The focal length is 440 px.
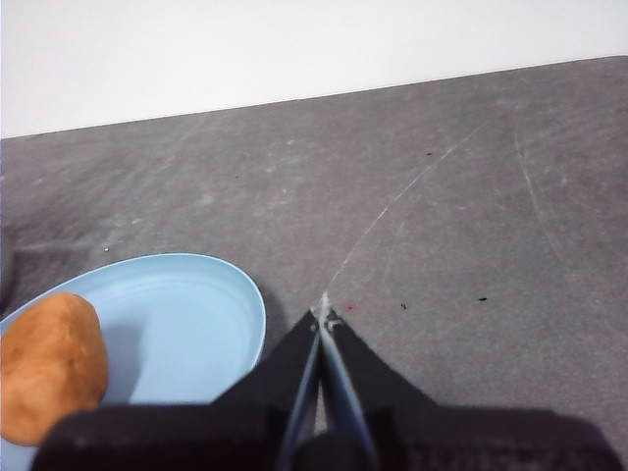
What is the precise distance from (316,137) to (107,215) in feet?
0.898

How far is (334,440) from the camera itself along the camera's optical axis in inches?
3.02

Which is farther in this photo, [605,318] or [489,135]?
[489,135]

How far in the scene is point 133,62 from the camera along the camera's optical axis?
73.7 cm

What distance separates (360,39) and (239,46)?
19.3 cm

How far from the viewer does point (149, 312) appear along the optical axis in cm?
33.0

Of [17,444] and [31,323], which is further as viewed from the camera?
[31,323]

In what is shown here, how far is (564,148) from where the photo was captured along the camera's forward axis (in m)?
0.461

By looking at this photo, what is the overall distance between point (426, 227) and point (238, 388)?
317 millimetres

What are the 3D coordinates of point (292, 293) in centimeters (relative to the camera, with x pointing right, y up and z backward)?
(-2.2, -4.5, -33.4)

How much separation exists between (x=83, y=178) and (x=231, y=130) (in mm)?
213

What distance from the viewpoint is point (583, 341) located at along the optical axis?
0.260 metres

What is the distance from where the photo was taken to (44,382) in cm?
22.5

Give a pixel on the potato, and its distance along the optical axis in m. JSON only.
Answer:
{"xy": [49, 364], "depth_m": 0.231}

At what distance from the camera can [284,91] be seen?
749 millimetres

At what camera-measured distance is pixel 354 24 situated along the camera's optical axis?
68.3 cm

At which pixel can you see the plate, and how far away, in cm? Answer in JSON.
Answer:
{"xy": [187, 325], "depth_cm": 31.3}

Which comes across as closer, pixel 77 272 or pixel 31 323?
pixel 31 323

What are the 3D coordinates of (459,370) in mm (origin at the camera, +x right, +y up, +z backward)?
(79, -79, -256)
